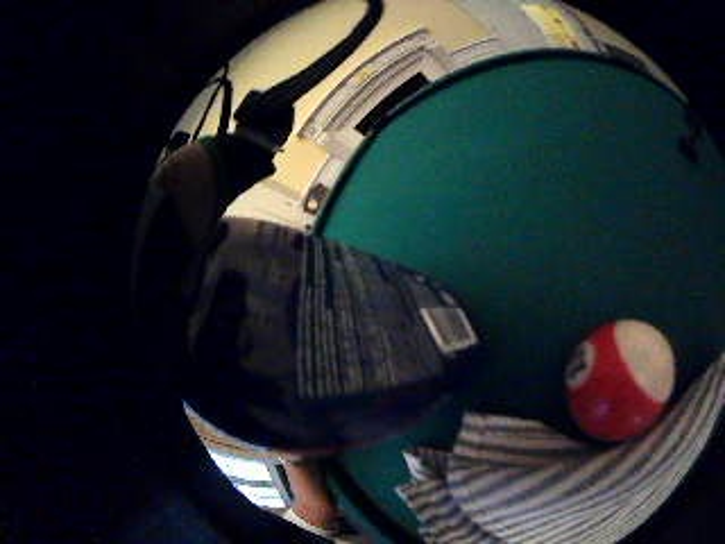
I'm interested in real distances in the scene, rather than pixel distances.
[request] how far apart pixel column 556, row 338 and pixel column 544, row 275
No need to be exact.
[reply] About 4cm apart.
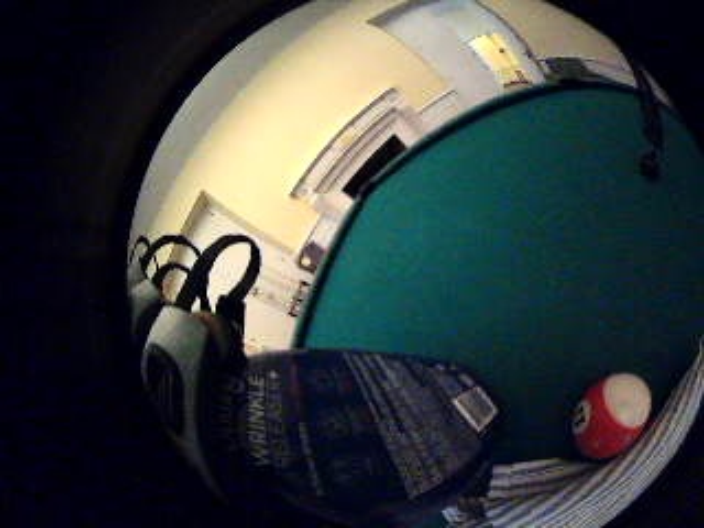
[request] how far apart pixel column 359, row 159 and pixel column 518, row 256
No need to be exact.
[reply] About 285cm apart.
